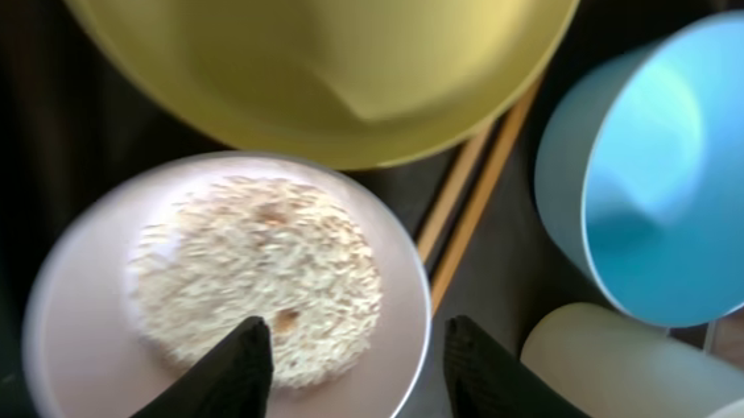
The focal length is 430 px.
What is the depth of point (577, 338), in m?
0.191
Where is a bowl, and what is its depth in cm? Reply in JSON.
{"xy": [653, 168], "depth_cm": 20.8}
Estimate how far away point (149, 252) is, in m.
0.154
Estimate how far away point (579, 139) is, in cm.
16.0
